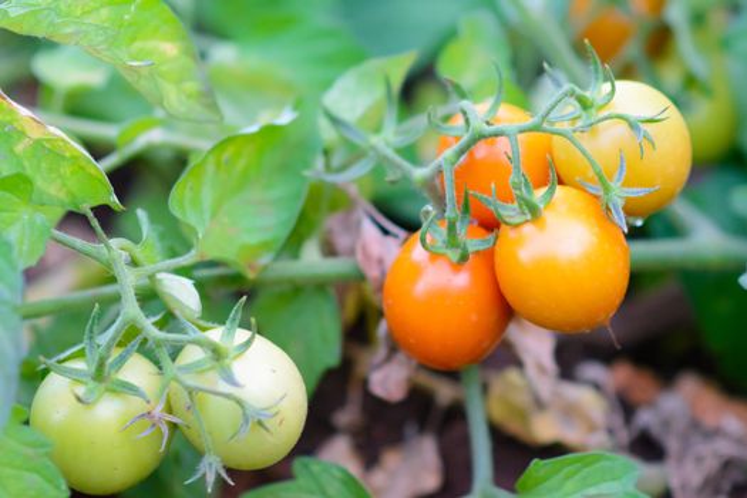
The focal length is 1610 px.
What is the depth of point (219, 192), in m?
0.440
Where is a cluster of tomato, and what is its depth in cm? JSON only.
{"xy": [542, 246], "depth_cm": 38.2}
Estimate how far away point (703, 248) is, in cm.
49.4
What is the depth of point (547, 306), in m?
0.387
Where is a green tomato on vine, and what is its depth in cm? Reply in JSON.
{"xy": [255, 390], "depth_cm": 37.0}
